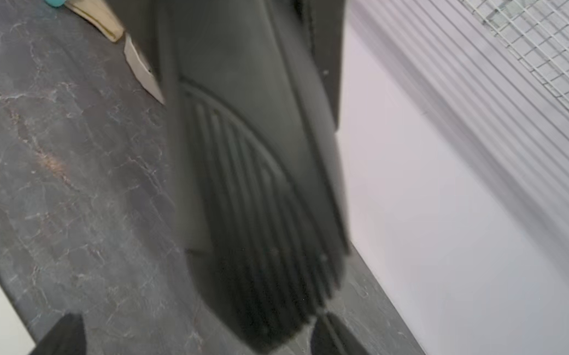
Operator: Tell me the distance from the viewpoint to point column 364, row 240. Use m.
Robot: 0.55 m.
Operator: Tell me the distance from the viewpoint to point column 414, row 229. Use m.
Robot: 0.52 m.
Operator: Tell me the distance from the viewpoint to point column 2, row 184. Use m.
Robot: 0.21 m.
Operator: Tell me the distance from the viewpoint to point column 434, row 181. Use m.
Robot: 0.51 m.
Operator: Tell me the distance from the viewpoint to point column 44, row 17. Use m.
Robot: 0.31 m.
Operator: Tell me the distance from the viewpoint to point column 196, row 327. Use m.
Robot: 0.28 m.
